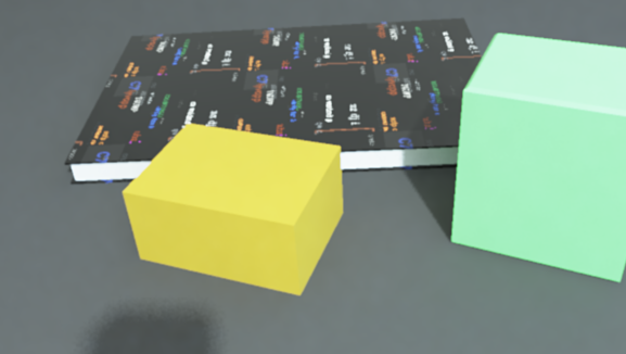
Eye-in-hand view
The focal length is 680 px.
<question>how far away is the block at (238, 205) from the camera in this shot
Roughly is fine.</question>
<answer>9 inches</answer>
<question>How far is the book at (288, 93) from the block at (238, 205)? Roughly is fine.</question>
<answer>5 inches</answer>
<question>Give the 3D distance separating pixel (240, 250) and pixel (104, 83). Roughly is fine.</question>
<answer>8 inches</answer>
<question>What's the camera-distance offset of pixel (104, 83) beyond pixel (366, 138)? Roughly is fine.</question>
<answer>3 inches</answer>
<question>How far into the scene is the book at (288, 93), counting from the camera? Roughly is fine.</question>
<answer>13 inches</answer>
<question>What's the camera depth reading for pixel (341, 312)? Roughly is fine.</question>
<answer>9 inches</answer>
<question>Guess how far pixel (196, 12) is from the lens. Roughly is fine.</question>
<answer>18 inches</answer>
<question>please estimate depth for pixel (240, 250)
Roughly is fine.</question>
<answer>10 inches</answer>
